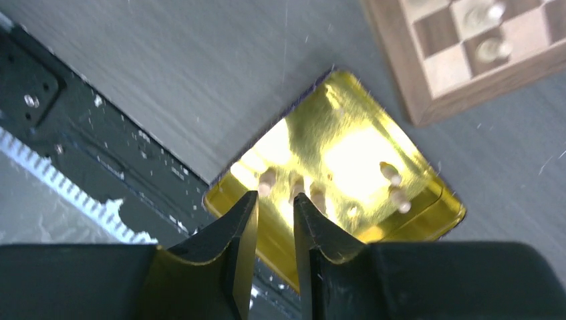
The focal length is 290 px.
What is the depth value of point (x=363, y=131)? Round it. It's 28 cm away.
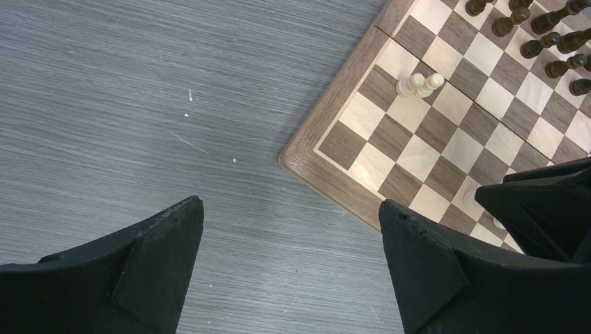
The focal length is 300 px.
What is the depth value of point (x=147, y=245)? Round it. It's 9 cm away.
